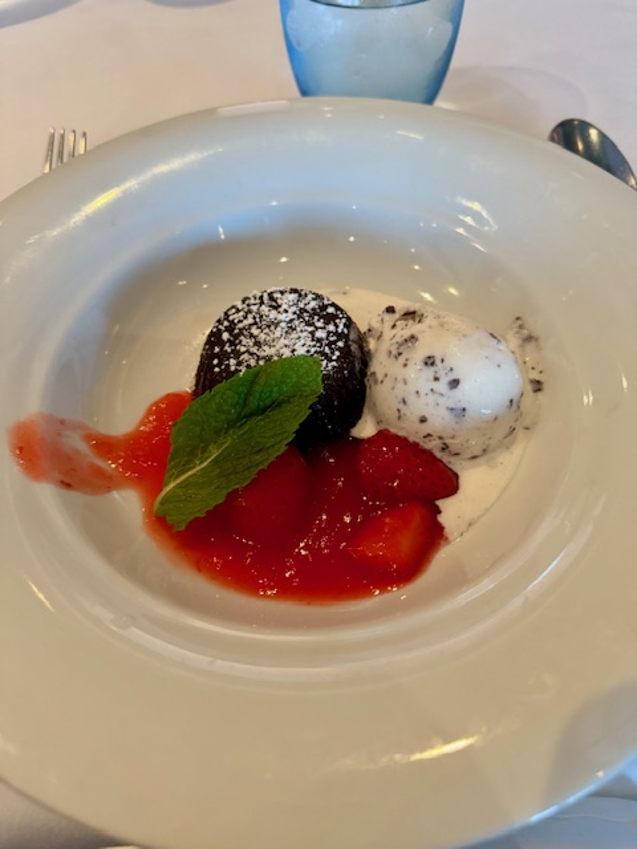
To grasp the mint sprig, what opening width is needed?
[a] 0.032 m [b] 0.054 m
a
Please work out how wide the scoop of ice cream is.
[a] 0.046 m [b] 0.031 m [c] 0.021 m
a
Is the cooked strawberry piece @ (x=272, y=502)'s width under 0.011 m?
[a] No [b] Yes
a
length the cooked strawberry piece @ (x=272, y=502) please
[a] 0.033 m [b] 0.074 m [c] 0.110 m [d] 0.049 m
a
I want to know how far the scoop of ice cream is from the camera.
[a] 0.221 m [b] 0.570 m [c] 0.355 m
c
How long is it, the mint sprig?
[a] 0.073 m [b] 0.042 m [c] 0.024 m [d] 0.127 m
a
